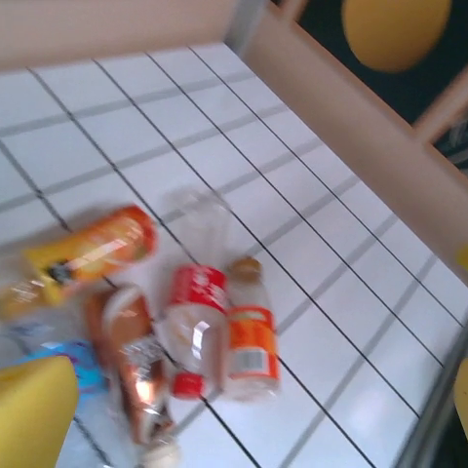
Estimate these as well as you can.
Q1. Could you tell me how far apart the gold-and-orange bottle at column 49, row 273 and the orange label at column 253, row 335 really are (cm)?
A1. 19.8 centimetres

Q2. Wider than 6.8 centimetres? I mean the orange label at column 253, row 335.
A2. no

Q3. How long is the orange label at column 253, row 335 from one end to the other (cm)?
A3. 7.4 centimetres

